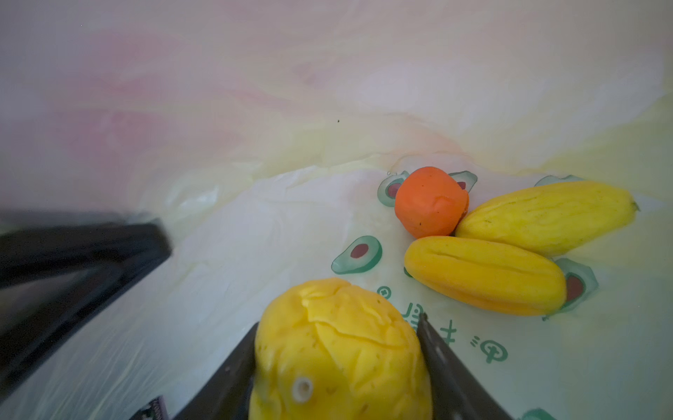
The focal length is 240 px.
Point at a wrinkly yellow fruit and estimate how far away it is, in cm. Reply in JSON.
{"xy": [340, 356], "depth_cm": 7.1}
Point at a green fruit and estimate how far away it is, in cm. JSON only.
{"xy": [361, 256], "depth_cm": 30.0}
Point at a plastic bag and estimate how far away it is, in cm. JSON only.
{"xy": [263, 175], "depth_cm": 45.9}
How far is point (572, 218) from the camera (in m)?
0.187
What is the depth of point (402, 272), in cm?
27.1
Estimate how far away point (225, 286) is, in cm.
35.4
